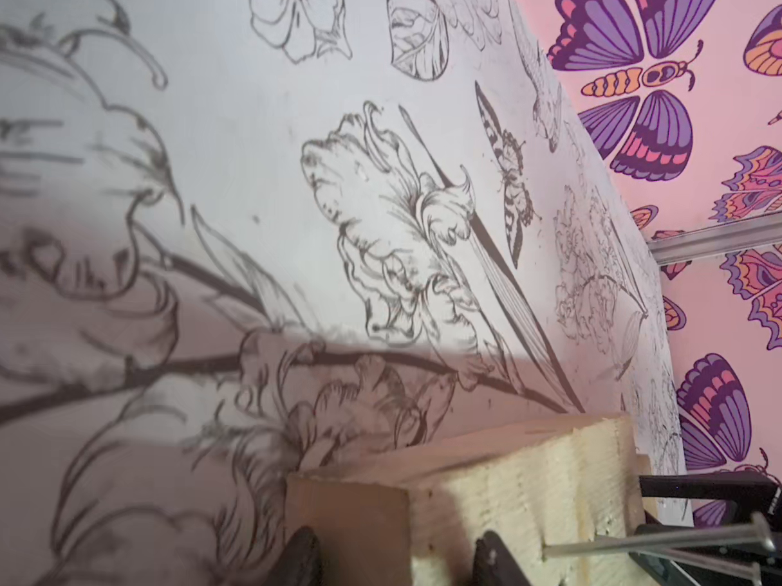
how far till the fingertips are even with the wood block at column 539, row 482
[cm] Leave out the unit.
3

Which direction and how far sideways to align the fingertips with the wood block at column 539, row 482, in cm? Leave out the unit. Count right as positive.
4

